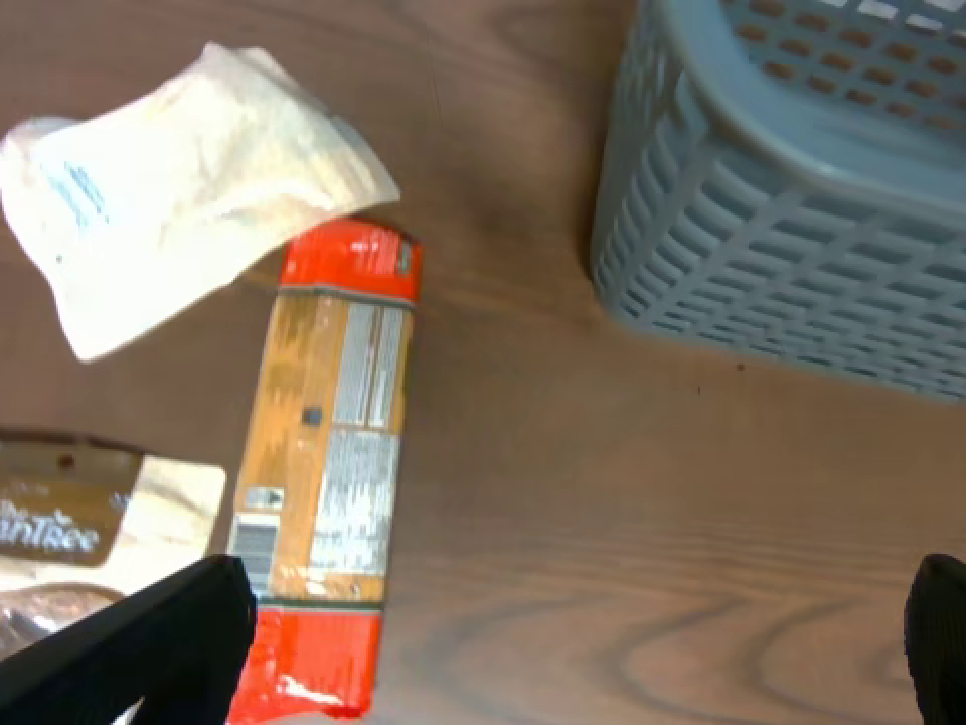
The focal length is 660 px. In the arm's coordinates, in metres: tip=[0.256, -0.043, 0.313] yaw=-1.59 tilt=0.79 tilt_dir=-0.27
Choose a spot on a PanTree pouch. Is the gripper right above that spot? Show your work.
PanTree pouch: pixel (53, 524)
Spot straight below the gripper: (427, 575)
Gap right in the picture ~ -0.191 m
Gap up in the picture ~ 0.023 m
Picture right, in the arm's axes = (cos(yaw), sin(yaw)) = (cos(-1.59), sin(-1.59)) = (-0.019, -1.000)
Picture up, in the arm's axes = (-sin(yaw), cos(yaw)) = (1.000, -0.019)
Move = gap right * picture right + gap up * picture up = -0.191 * (-0.019, -1.000) + 0.023 * (1.000, -0.019) = (0.027, 0.191) m
New position = tip + move = (0.256, -0.043) + (0.027, 0.191) = (0.283, 0.148) m
Length of the move = sqrt(0.027**2 + 0.191**2) = 0.193 m
Lined up (within 0.02 m)? 0.193 >= 0.02, so no
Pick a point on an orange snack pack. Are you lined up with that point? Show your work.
Orange snack pack: pixel (320, 460)
Spot straight below the gripper: (427, 575)
Gap right in the picture ~ -0.066 m
Gap up in the picture ~ 0.062 m
Picture right, in the arm's axes = (cos(yaw), sin(yaw)) = (cos(-1.59), sin(-1.59)) = (-0.019, -1.000)
Picture up, in the arm's axes = (-sin(yaw), cos(yaw)) = (1.000, -0.019)
Move = gap right * picture right + gap up * picture up = -0.066 * (-0.019, -1.000) + 0.062 * (1.000, -0.019) = (0.063, 0.065) m
New position = tip + move = (0.256, -0.043) + (0.063, 0.065) = (0.319, 0.022) m
Length of the move = sqrt(0.063**2 + 0.065**2) = 0.091 m
Lined up (within 0.02 m)? 0.091 >= 0.02, so no
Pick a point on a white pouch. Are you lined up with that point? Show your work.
White pouch: pixel (155, 194)
Spot straight below the gripper: (427, 575)
Gap right in the picture ~ -0.174 m
Gap up in the picture ~ 0.212 m
Picture right, in the arm's axes = (cos(yaw), sin(yaw)) = (cos(-1.59), sin(-1.59)) = (-0.019, -1.000)
Picture up, in the arm's axes = (-sin(yaw), cos(yaw)) = (1.000, -0.019)
Move = gap right * picture right + gap up * picture up = -0.174 * (-0.019, -1.000) + 0.212 * (1.000, -0.019) = (0.215, 0.170) m
New position = tip + move = (0.256, -0.043) + (0.215, 0.170) = (0.471, 0.127) m
Length of the move = sqrt(0.215**2 + 0.170**2) = 0.274 m
Lined up (within 0.02 m)? 0.274 >= 0.02, so no
